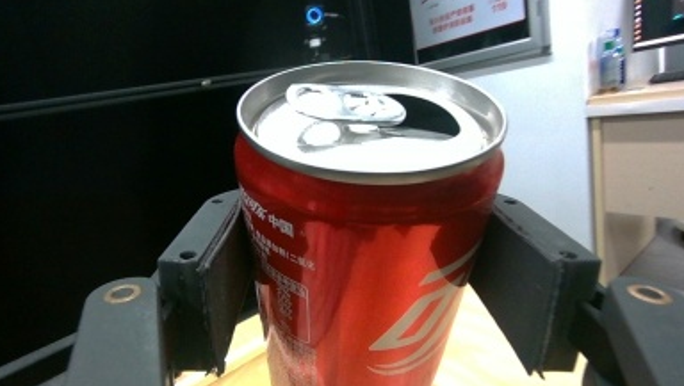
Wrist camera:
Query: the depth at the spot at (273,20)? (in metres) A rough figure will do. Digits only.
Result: 1.4
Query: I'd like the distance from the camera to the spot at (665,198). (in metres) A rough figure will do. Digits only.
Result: 1.3
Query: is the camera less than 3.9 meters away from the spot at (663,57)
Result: yes
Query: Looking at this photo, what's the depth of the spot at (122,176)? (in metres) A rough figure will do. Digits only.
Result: 1.2
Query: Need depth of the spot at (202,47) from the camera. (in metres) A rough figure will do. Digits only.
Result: 1.3
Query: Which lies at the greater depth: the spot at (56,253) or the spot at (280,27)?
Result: spot at (280,27)
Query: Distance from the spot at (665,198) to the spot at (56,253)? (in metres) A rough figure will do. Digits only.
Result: 1.9
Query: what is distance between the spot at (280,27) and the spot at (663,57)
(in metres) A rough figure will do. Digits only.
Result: 1.6
